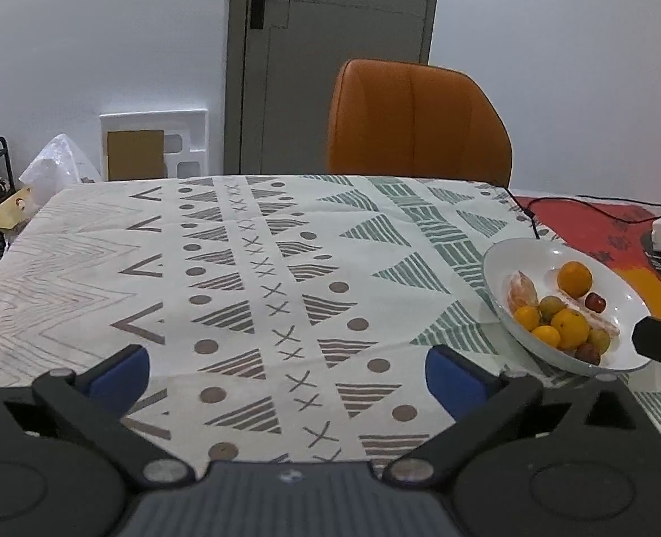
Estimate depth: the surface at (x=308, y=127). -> It's roughly 69.3 inches from the lens.
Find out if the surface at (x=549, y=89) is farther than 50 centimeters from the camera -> yes
